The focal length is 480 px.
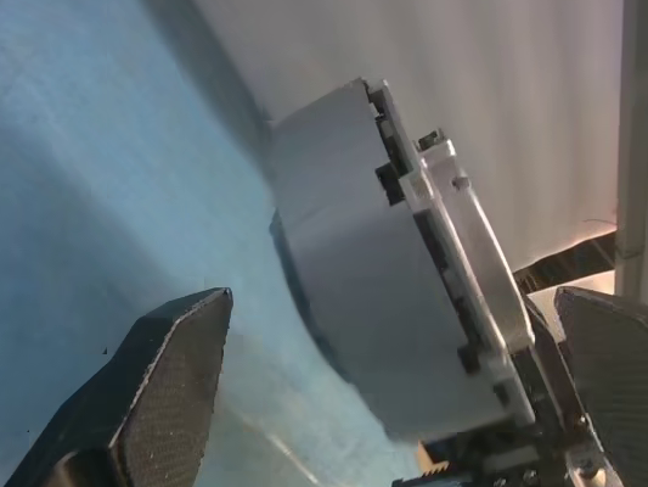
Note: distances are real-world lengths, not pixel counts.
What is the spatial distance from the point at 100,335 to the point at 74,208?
5.1 centimetres

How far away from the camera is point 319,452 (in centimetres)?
30.5

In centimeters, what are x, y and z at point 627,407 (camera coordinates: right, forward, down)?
(5.1, 7.7, 2.8)

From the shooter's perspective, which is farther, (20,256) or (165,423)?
(20,256)

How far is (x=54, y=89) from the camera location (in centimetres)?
20.3

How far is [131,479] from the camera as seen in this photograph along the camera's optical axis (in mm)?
60

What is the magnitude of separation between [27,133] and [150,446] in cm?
15.2

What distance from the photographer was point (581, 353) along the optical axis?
92 millimetres

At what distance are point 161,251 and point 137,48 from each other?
0.172 m

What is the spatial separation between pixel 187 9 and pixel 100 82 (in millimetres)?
278

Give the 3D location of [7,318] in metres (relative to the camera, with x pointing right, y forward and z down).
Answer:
(-0.085, 0.129, 0.020)

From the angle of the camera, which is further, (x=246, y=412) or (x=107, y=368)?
(x=246, y=412)

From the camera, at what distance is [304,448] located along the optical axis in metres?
0.283

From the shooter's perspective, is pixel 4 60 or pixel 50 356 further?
pixel 4 60

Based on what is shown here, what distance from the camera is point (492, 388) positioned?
9.3 cm

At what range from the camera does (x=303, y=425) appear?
0.298 meters

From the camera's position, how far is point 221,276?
0.283 m

